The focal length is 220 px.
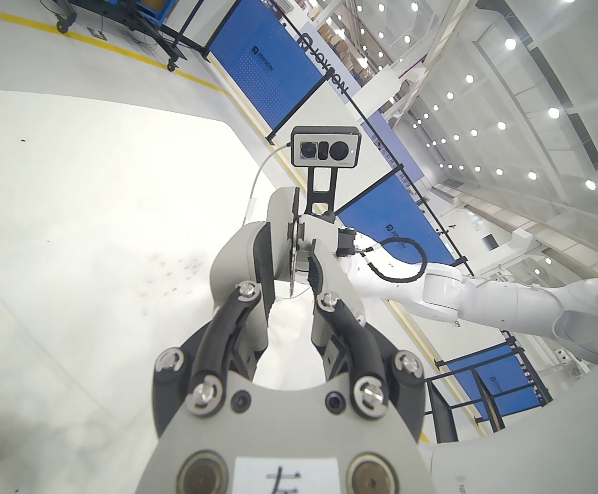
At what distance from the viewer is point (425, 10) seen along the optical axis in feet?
12.979

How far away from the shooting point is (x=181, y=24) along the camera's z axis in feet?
8.328

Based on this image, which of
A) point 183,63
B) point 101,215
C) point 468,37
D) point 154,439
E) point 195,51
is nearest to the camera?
point 154,439

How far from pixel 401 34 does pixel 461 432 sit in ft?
26.129

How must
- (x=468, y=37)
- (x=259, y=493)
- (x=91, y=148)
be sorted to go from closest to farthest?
(x=259, y=493) → (x=91, y=148) → (x=468, y=37)

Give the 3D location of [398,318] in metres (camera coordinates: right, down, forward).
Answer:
(1.773, 1.168, 3.615)

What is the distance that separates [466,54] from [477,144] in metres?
2.123

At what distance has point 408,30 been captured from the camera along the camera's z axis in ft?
15.308

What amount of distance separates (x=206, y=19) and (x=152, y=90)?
1.709 metres

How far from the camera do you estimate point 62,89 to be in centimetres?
113.2

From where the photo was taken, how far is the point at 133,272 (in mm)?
286

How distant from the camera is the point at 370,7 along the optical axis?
489.6cm

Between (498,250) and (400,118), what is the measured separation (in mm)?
4143

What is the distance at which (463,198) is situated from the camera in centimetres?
544.5

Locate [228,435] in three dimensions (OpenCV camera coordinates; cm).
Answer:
(-1.5, 4.7, 5.3)

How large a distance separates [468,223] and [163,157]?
252.21 inches

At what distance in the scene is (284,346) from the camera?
44.3 centimetres

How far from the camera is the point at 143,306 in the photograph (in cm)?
27.5

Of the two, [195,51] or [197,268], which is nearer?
[197,268]

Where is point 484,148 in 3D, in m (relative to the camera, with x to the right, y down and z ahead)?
(4.764, -2.407, 5.172)

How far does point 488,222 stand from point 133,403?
6.685 meters

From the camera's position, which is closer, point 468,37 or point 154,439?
point 154,439

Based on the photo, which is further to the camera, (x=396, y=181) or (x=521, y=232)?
(x=521, y=232)
